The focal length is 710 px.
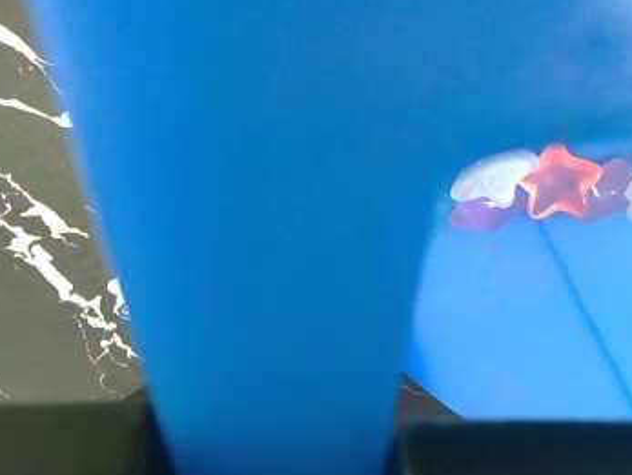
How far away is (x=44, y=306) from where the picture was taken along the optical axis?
26.8cm

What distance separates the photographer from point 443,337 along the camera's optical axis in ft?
0.573

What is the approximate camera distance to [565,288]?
0.184m

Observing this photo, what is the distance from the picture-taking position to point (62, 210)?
0.237m

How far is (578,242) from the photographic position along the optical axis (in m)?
0.192

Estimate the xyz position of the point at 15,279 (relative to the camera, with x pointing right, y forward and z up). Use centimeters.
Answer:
(-10.9, 25.7, -1.5)

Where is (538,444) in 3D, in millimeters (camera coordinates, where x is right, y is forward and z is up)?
(11, 36, -10)

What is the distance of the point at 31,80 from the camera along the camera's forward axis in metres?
0.202

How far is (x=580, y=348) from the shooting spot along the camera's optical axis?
174 millimetres

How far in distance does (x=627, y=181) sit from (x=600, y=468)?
17.2 cm

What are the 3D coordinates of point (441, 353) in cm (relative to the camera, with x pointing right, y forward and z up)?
(3.0, 17.2, -2.8)

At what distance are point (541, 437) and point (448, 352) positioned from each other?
0.139m

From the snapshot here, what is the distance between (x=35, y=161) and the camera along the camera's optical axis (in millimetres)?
222

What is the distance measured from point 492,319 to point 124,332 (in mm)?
160

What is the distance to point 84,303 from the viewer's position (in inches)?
10.57

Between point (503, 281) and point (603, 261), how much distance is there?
29 millimetres
